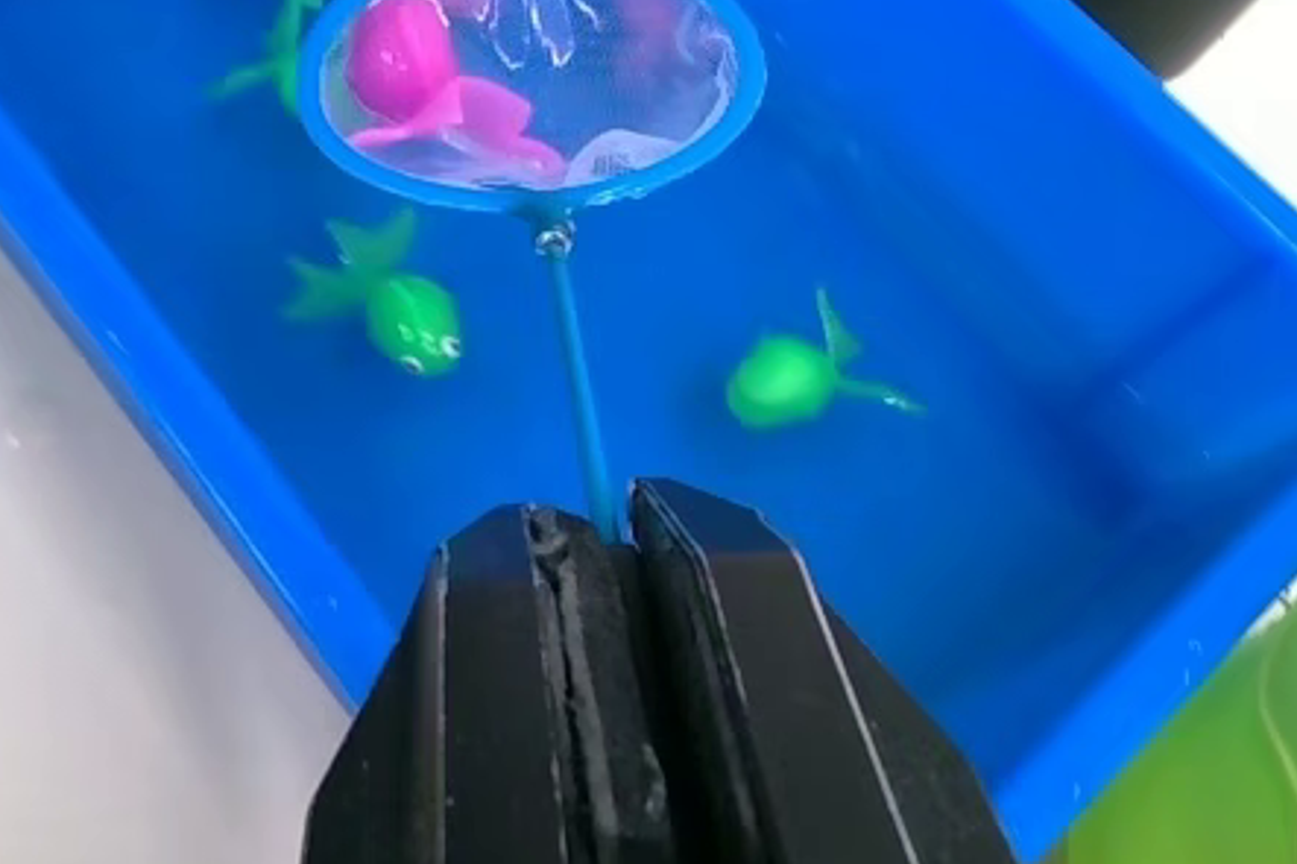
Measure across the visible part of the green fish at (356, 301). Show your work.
True size ≈ 3.6 cm
Edges: (285, 313), (444, 288)
Size in pixels = √((444 − 285)² + (313 − 288)²) = 161 px
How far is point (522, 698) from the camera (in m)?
0.063
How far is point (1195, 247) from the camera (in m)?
0.230
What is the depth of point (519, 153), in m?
0.185
